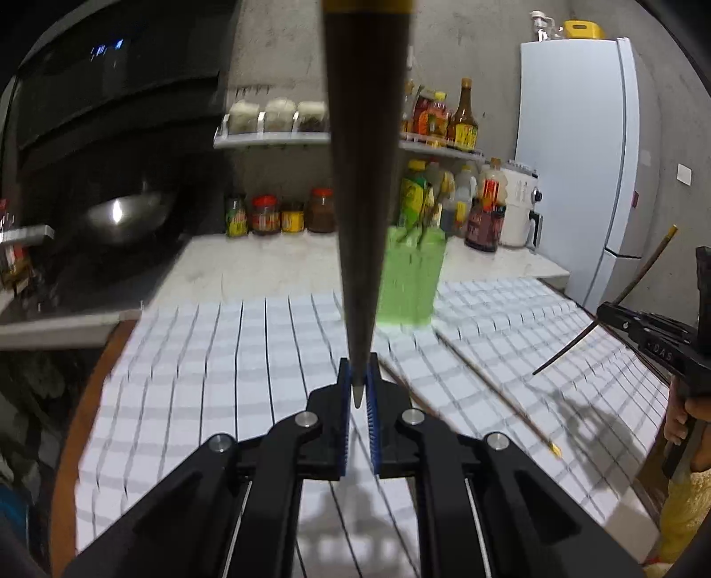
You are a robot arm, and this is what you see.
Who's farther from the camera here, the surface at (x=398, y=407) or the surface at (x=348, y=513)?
The surface at (x=348, y=513) is the farther one.
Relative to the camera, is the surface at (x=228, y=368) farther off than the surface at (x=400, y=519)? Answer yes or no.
yes
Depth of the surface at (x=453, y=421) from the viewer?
Estimated at 25.9 cm.
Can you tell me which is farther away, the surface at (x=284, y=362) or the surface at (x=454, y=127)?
The surface at (x=454, y=127) is more distant.
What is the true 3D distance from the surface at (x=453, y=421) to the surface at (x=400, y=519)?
Roughly 12.4 cm in a straight line.
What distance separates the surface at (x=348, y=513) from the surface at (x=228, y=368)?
Roughly 21.1 cm in a straight line.
